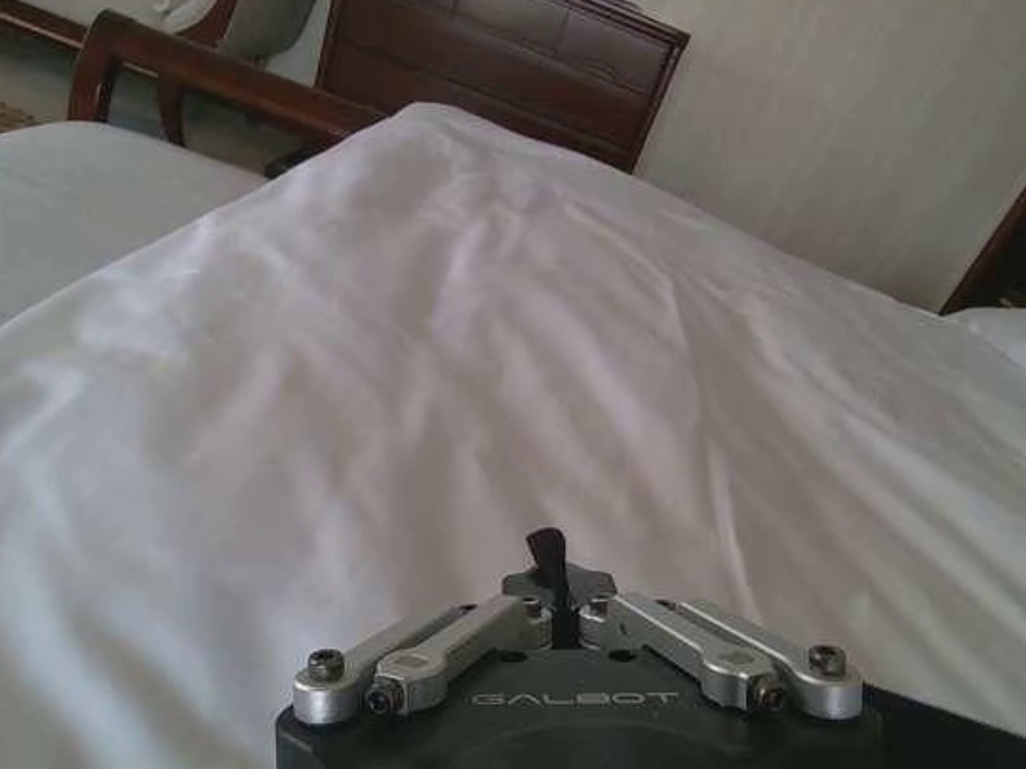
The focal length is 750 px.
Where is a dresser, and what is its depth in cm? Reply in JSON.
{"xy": [476, 31], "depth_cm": 248.5}
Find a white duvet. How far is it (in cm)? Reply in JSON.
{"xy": [286, 433], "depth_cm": 36.8}
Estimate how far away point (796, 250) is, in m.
3.214
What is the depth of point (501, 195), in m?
0.893
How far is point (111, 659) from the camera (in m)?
0.242
